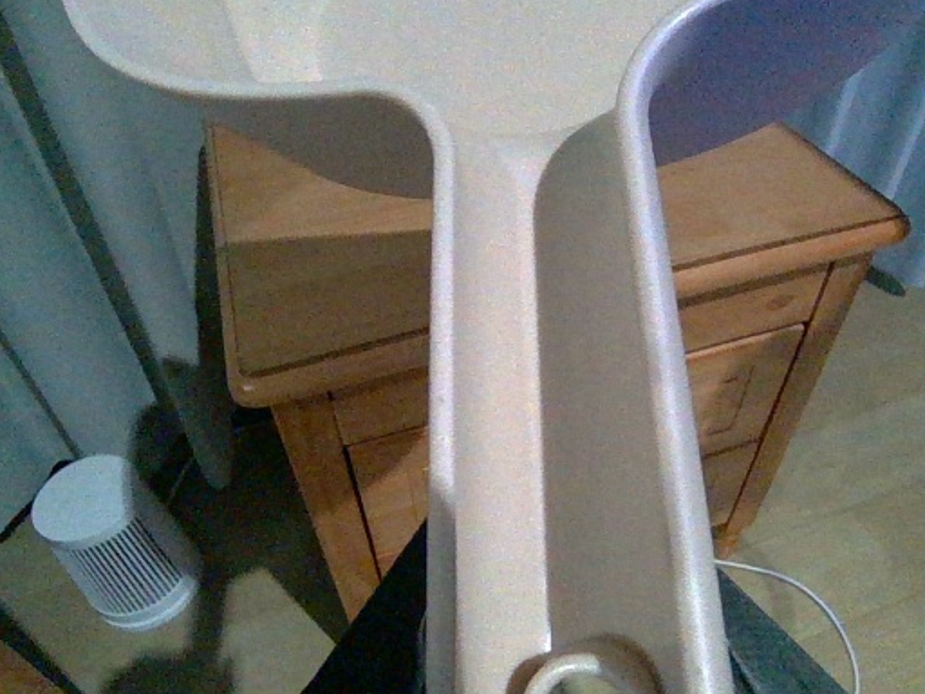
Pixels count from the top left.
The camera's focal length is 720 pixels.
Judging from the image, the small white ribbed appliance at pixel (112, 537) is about 21.3 cm long.
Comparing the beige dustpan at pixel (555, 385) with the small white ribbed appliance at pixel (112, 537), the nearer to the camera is the beige dustpan.
